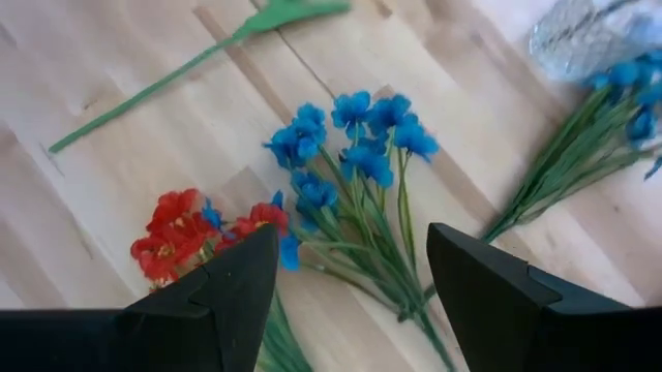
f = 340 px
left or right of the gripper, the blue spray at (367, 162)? right
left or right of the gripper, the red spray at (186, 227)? left
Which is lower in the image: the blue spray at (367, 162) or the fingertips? the fingertips
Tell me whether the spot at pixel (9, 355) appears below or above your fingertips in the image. below
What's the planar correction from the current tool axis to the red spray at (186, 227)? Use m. left 0.102 meters, then down 0.045 meters
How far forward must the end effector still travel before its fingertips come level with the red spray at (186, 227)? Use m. approx. 0.093 meters
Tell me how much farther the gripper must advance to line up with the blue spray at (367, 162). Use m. approx. 0.126 meters
